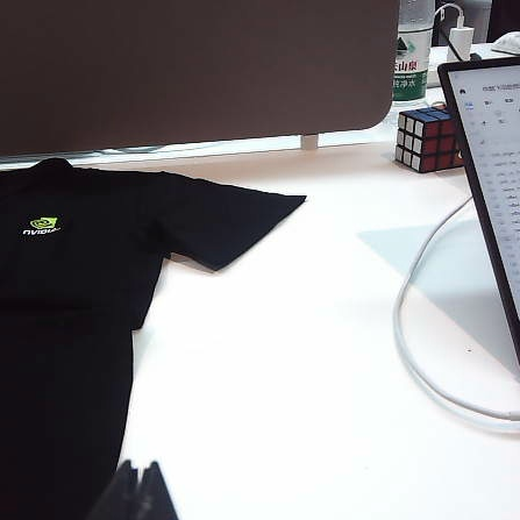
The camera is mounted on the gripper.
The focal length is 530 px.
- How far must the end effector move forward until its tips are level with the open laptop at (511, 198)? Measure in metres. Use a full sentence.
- The approach depth from the fingertips to the open laptop at (511, 198) is about 0.250 m.
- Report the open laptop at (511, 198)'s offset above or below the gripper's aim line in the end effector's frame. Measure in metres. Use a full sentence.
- The up/down move of the end effector in its own frame that lines it up with the open laptop at (511, 198) is 0.049 m down.
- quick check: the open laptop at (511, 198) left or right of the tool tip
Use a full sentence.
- The lateral correction needed for the open laptop at (511, 198) is to the right.
